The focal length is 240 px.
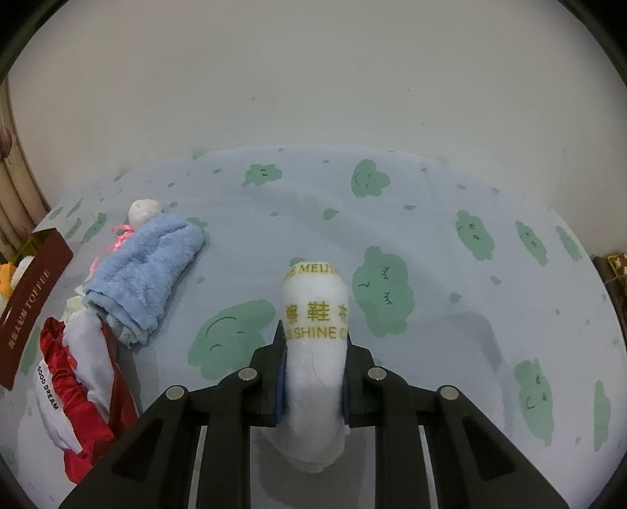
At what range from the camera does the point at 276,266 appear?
175mm

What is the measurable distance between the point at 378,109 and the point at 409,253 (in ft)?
0.694

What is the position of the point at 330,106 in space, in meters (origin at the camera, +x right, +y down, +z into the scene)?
(0.020, -0.210, 0.265)

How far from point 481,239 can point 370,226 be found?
11.1 cm

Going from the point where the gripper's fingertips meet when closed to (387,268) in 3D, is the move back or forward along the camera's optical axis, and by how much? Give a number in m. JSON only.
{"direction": "forward", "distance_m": 0.040}

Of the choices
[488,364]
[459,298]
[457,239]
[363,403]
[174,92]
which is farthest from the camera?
[174,92]

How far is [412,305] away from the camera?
0.485 feet

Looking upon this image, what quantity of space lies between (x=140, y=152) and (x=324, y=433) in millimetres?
491

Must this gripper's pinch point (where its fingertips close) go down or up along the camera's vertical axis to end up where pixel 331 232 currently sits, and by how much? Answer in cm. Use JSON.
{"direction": "up", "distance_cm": 6.5}

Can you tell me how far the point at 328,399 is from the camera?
0.075 meters

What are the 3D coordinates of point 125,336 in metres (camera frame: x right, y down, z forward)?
(-0.124, 0.045, 0.116)

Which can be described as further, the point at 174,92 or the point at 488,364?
the point at 174,92

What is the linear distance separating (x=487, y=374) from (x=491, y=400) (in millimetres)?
18

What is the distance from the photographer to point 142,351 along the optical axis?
0.127 meters

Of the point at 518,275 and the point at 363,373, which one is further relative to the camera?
the point at 518,275

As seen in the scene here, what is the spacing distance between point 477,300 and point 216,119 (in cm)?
38.3

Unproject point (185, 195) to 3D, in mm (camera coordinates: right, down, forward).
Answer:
(-159, -89, 256)

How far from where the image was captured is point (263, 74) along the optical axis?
0.770 ft

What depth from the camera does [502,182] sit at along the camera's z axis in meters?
0.269

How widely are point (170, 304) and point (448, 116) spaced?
14.94 inches

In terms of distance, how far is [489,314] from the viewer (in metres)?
0.137

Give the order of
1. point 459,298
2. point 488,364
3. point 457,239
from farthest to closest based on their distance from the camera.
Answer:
point 457,239
point 459,298
point 488,364

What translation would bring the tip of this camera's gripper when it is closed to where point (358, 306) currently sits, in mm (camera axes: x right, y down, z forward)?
(26, -12, 21)

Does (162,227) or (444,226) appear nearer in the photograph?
(162,227)

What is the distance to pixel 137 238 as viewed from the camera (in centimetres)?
14.9

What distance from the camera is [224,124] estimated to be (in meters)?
0.291

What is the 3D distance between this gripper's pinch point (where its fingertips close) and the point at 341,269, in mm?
57
